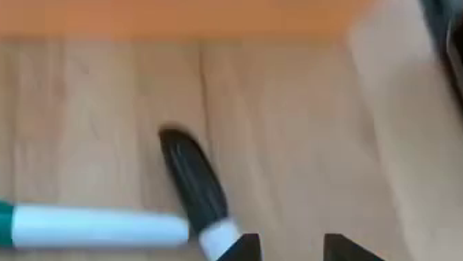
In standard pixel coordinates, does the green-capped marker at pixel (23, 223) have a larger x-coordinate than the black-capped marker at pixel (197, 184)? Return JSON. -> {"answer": "no"}
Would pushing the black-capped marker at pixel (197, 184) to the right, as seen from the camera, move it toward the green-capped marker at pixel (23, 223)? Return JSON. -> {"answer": "no"}
